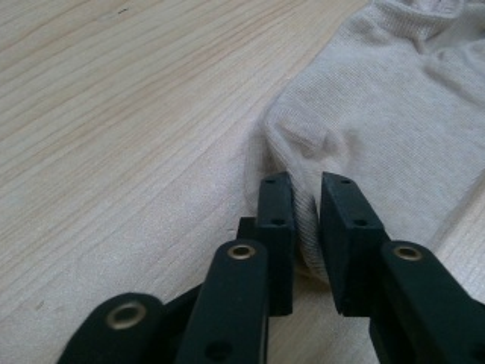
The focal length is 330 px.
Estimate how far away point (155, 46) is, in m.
0.163
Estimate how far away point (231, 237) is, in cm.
12.2
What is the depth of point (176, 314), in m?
0.064
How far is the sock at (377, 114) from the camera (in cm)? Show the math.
True size ≈ 8.5 cm
Edges: (315, 60), (469, 194)
Size in the image = √((469 - 315)² + (194 - 60)²) = 204 px
Depth = focal length × true size / size in the image = 330 × 8.5 / 204 = 13.8 cm
